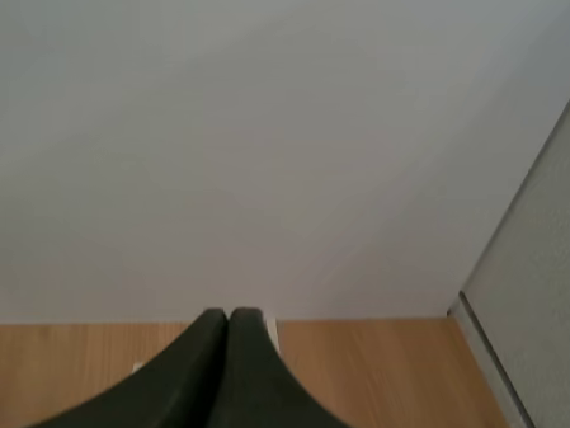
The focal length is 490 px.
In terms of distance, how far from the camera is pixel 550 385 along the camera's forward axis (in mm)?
537

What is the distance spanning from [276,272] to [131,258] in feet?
0.554

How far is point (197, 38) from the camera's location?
385 millimetres

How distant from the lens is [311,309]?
66.1 centimetres

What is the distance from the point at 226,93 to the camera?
16.64 inches

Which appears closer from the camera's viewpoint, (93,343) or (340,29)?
(340,29)

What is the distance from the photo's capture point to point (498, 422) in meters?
0.601

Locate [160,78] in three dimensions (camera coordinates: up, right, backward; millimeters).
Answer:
(113, -103, -403)

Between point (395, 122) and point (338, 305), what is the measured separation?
288 millimetres

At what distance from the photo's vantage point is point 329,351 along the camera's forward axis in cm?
63.8

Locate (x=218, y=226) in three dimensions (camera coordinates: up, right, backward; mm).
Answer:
(-13, -71, -532)

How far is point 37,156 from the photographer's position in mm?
439

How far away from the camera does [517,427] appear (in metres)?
0.586

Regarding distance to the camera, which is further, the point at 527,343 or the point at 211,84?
the point at 527,343

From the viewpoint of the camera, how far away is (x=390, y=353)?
2.132 feet

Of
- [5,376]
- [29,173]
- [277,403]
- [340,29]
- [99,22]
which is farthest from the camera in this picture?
[5,376]

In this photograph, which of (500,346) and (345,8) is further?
(500,346)

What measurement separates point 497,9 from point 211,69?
24.7 centimetres

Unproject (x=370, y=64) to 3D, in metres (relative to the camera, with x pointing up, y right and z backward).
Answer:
(0.131, 0.074, -0.423)

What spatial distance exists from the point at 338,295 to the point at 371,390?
0.401 feet

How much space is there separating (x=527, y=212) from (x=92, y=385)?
0.528 meters

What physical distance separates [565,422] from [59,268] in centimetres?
56.4

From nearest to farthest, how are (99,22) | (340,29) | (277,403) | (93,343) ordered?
(277,403) → (99,22) → (340,29) → (93,343)
